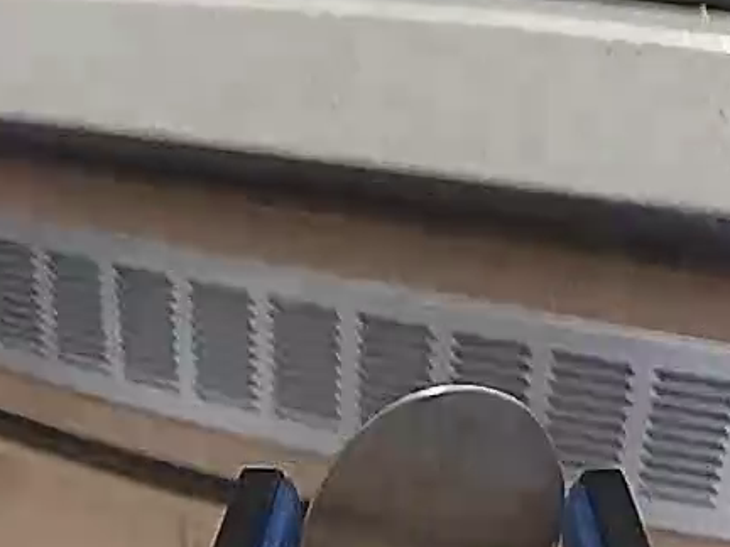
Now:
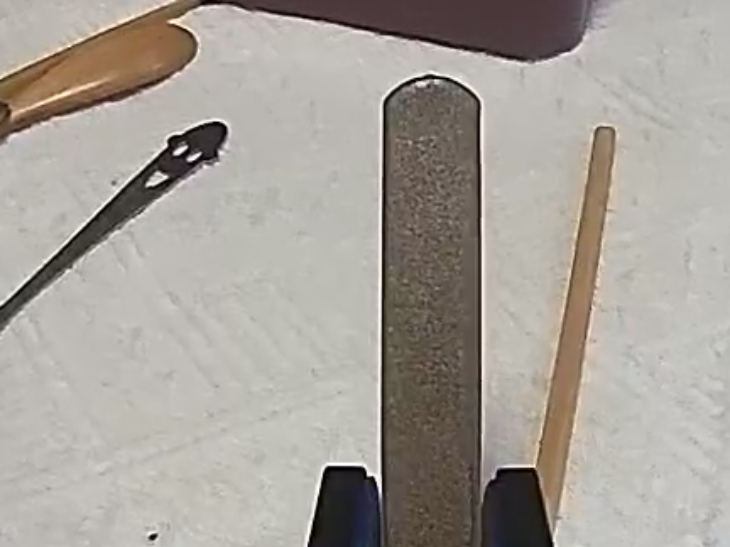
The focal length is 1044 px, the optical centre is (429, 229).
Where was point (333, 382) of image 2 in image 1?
out of view
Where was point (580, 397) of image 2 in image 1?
out of view
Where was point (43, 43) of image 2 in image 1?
out of view
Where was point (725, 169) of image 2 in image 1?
out of view
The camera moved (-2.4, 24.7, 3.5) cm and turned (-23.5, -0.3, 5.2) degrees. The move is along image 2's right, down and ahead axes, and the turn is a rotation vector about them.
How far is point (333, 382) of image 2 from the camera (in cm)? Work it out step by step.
In image 1: out of view, so can't triangulate
Depth ≈ 23.1 cm
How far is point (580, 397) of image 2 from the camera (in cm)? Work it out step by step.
In image 1: out of view, so can't triangulate
Depth ≈ 22.4 cm
